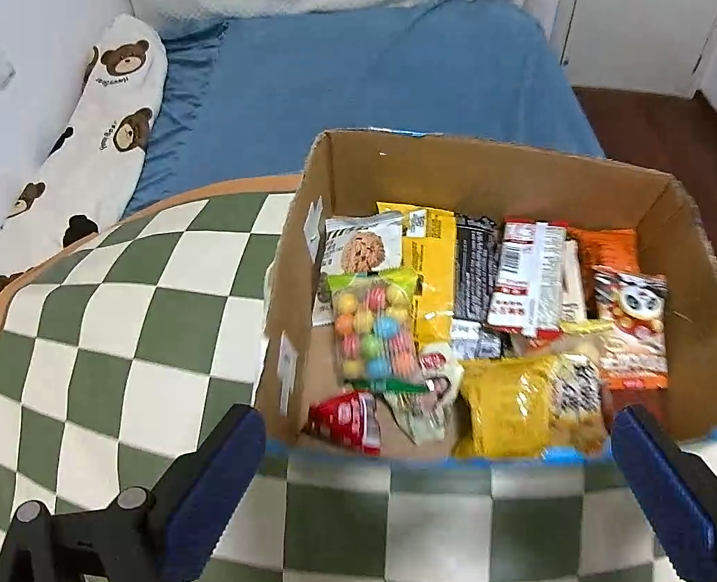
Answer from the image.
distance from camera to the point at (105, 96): 100.6 centimetres
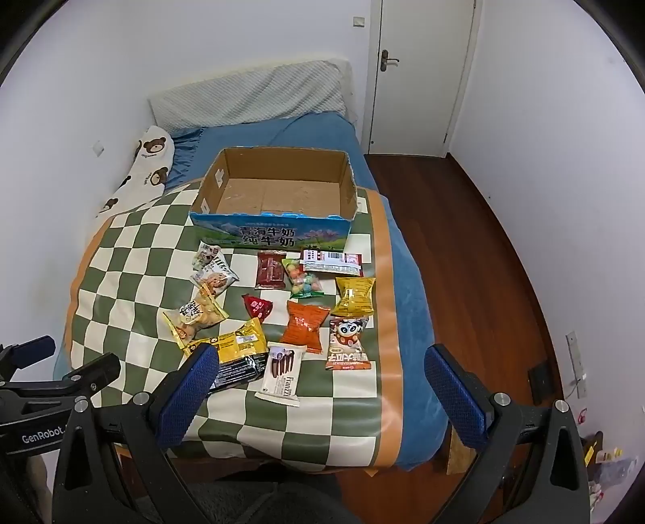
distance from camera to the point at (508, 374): 113.2 centimetres
